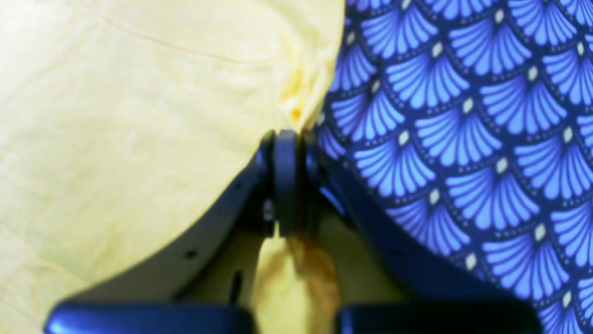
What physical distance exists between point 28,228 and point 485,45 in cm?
26.6

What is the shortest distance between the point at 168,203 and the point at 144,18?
114 millimetres

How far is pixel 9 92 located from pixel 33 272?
0.404ft

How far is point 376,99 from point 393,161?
30 mm

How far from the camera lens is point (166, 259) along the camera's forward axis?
5.5 centimetres

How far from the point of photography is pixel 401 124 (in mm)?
114

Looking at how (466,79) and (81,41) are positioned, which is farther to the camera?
(81,41)

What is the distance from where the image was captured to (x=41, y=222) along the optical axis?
5.95 inches

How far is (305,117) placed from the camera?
4.76 inches

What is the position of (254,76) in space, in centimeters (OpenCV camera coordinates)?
(-2.3, -4.8, 13.4)

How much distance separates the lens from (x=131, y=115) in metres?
0.147

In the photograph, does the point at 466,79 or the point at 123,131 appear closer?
the point at 466,79

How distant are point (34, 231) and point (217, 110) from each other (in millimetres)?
137

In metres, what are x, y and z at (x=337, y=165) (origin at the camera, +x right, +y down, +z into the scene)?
(0.014, -0.001, 0.093)

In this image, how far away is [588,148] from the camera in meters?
0.099

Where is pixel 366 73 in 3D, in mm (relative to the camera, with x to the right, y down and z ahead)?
(33, -44, 120)

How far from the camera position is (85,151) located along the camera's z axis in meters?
0.151

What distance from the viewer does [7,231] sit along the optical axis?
0.511 feet

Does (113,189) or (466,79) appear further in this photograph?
(113,189)

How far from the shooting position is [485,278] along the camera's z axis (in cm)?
10.1

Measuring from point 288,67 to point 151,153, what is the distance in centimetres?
8.9
